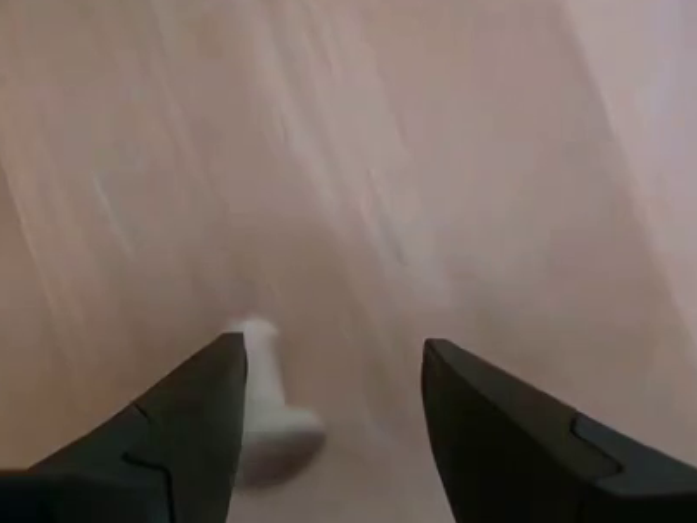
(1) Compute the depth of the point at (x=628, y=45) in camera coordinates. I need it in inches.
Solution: About 5.6 inches
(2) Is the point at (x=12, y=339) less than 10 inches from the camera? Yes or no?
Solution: Yes
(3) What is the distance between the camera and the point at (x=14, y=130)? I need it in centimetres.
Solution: About 13.0 centimetres
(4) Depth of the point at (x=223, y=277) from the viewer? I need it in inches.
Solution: About 5.2 inches
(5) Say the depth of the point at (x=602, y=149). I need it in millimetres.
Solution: About 141 millimetres
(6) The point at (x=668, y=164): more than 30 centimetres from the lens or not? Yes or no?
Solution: No
